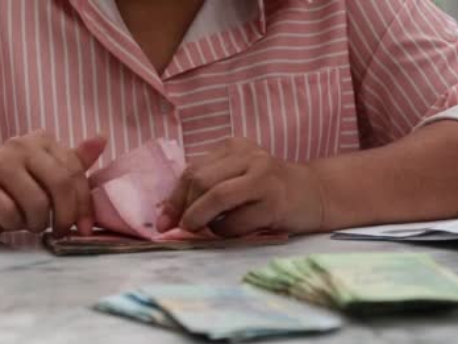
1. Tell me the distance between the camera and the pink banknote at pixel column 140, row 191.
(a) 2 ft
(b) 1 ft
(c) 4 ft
(c)
